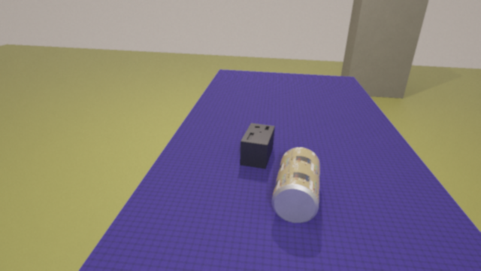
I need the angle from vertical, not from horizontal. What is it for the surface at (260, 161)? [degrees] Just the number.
0

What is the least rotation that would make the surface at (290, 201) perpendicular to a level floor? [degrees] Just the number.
0

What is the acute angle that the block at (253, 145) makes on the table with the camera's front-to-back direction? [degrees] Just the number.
14

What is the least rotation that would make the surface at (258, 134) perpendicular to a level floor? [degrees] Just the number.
90

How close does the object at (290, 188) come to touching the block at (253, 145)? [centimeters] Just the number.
4

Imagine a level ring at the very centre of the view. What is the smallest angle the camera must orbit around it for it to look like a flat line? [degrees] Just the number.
26

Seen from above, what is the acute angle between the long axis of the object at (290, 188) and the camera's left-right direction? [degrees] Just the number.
76

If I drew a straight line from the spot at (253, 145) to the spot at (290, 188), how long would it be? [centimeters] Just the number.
16

